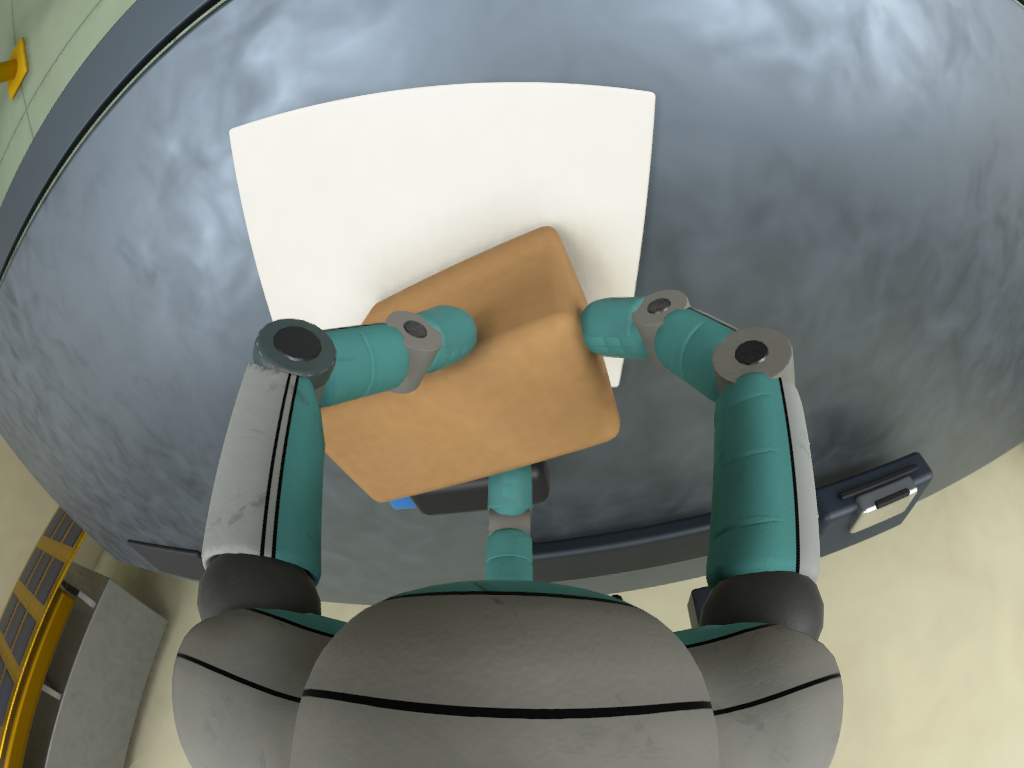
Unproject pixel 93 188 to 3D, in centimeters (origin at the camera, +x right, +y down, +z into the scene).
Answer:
(-38.8, -18.1, 20.0)

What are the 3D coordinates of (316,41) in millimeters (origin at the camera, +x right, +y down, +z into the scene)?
(-121, -212, 168)

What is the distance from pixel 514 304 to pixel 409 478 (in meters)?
0.099

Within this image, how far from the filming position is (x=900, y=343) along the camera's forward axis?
0.923 ft

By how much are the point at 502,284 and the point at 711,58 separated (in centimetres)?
19.7

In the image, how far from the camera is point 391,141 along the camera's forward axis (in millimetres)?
209

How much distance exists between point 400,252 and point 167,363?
0.305 m

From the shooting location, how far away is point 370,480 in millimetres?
196

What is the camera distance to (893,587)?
30.94 inches

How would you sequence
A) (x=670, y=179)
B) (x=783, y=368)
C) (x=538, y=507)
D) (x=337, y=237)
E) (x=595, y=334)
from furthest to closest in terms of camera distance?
1. (x=538, y=507)
2. (x=337, y=237)
3. (x=670, y=179)
4. (x=595, y=334)
5. (x=783, y=368)

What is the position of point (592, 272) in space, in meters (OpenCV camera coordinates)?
(0.054, -0.074, 0.260)

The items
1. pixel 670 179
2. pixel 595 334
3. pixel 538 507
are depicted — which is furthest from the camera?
pixel 538 507

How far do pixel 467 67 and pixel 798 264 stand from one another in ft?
0.885

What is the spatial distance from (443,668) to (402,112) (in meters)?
0.258

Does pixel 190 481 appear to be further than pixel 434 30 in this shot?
Yes

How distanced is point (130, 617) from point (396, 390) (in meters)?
2.223

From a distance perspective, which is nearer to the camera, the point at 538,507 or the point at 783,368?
the point at 783,368

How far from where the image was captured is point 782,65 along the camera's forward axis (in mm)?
163

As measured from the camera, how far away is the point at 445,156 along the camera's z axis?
0.707 feet

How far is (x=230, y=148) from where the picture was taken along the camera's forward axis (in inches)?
8.08

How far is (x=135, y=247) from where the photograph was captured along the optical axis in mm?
242

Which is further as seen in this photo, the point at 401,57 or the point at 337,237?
the point at 337,237

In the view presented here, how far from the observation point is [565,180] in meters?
0.224
